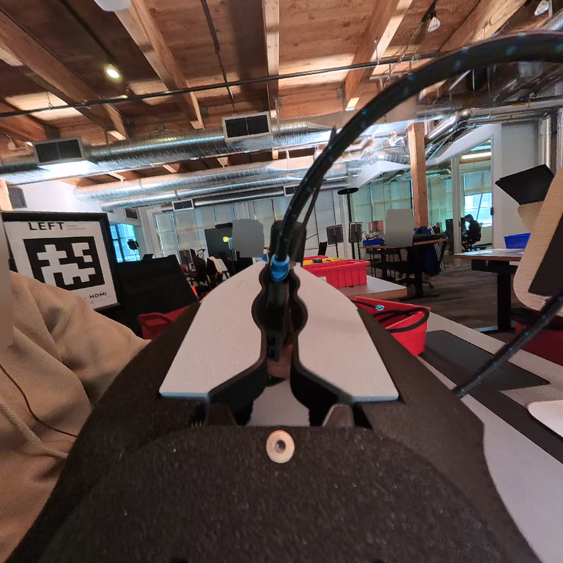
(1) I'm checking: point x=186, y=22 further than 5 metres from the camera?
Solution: no
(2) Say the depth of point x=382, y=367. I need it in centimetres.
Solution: approx. 7.1 centimetres
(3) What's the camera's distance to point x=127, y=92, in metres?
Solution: approx. 3.272 metres
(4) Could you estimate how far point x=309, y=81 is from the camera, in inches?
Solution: approx. 141.7 inches
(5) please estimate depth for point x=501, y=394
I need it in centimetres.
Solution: approx. 37.6 centimetres
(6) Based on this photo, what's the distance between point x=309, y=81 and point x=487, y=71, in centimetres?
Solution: approx. 256.5 centimetres
